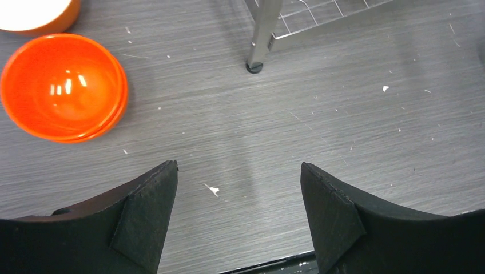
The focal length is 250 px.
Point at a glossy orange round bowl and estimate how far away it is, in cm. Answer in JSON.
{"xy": [64, 94], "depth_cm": 27.0}
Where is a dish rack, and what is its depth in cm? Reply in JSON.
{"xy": [291, 21], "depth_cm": 35.3}
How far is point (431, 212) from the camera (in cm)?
32.8
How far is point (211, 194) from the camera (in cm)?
30.9
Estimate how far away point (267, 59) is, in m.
0.342
